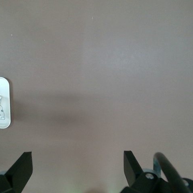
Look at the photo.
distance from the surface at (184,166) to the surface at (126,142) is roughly 27.5 cm
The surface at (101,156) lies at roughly 67.7 cm from the camera.
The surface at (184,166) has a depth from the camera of 68.4 cm.
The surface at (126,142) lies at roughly 66.7 cm from the camera.
